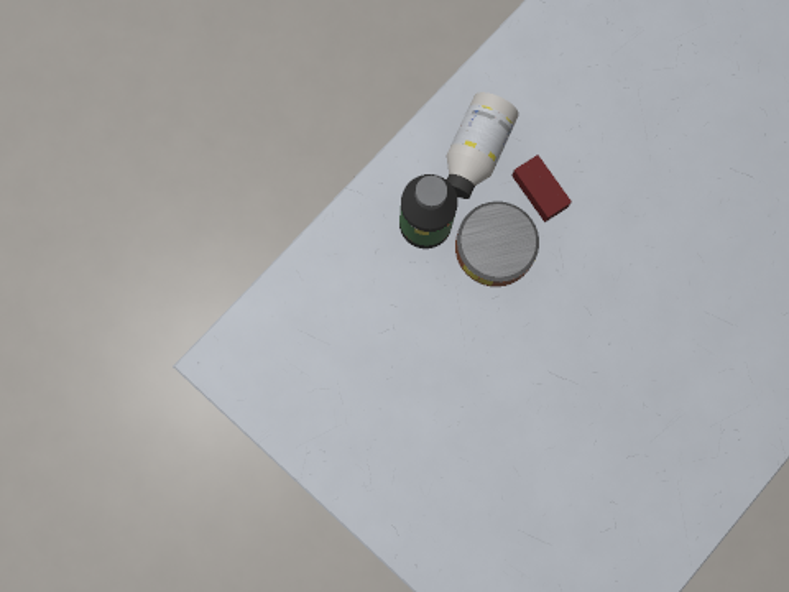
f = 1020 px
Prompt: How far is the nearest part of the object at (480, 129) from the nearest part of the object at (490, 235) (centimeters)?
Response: 1.3 cm

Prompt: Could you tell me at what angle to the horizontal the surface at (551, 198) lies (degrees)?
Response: 0 deg

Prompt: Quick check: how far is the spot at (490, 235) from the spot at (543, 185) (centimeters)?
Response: 8.4 cm

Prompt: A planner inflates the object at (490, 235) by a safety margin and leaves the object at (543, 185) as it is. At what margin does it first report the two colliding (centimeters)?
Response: 1.8 cm

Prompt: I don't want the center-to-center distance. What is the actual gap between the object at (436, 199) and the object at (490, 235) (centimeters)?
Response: 0.7 cm

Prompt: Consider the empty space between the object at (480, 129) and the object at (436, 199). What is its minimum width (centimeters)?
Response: 0.9 cm

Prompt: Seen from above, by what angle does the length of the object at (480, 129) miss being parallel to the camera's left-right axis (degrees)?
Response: 66 deg

